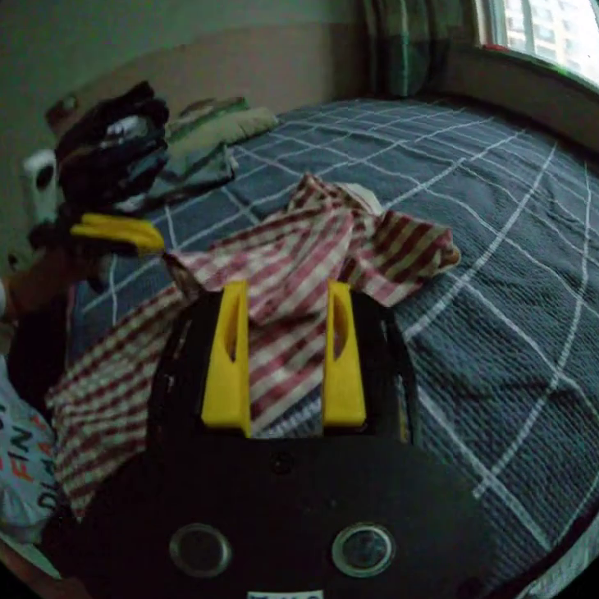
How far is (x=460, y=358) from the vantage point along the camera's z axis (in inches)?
8.47

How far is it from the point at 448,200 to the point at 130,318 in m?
0.582

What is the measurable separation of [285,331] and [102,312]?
1.204 feet

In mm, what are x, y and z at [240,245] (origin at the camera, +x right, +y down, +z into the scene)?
(-91, -82, 339)

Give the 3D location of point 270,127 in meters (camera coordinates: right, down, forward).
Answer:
(-0.118, -0.694, 0.771)

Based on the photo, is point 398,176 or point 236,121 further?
point 236,121

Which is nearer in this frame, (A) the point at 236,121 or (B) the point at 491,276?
(B) the point at 491,276

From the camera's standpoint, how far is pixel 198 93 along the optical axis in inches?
32.50

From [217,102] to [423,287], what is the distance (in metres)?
1.059

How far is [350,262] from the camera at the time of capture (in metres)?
0.265

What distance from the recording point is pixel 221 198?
1.598ft

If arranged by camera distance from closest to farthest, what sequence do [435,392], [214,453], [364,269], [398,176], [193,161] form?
[214,453], [435,392], [364,269], [398,176], [193,161]

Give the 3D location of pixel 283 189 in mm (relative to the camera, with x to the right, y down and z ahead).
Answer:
(-34, -231, 453)

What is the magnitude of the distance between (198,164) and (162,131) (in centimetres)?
24.7

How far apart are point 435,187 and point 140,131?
797 mm

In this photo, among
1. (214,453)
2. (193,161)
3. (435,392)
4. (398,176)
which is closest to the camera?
(214,453)

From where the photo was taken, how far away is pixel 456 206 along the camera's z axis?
0.346 meters

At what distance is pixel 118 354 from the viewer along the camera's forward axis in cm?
26.9

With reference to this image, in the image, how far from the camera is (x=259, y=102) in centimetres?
100.2

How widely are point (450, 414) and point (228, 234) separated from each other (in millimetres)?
422

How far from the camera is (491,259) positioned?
27.4 centimetres

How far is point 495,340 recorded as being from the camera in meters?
0.214

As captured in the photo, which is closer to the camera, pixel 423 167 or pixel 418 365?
pixel 418 365
